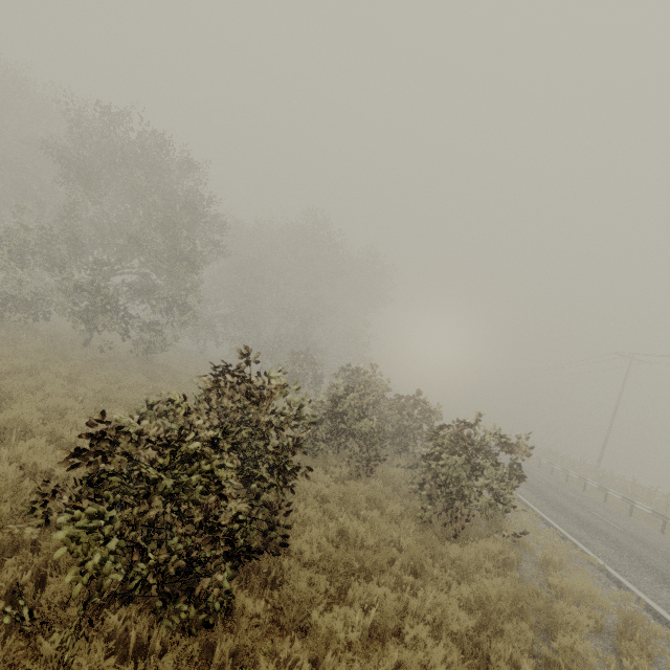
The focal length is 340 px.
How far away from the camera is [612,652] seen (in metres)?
5.41

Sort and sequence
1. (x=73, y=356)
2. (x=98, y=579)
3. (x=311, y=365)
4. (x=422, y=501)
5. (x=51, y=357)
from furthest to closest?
1. (x=311, y=365)
2. (x=73, y=356)
3. (x=51, y=357)
4. (x=422, y=501)
5. (x=98, y=579)

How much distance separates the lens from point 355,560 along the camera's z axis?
5637mm

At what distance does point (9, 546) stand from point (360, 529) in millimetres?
4848

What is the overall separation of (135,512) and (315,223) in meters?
32.1

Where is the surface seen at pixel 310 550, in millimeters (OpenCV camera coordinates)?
(-391, 3419, 5324)

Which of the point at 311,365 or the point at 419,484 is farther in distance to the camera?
the point at 311,365

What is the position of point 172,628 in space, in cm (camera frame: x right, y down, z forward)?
(-154, 278, 318)

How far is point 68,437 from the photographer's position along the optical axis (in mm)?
6512

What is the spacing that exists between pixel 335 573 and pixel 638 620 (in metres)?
5.43

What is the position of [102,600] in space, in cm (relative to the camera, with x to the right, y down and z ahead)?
(-251, 286, 361)

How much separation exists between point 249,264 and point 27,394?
77.7ft

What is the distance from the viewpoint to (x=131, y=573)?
368cm

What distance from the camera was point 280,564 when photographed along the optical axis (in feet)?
16.2

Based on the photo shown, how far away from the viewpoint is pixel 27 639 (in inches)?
124

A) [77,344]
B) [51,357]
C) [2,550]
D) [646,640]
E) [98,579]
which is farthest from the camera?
[77,344]

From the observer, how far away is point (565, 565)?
8320 millimetres

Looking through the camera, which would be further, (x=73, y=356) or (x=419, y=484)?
(x=73, y=356)

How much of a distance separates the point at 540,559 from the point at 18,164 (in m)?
34.4

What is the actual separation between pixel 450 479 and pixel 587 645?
3.37 meters

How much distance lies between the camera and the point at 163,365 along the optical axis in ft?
60.8

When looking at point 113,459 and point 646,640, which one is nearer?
point 113,459

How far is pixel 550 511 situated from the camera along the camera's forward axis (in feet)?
42.6
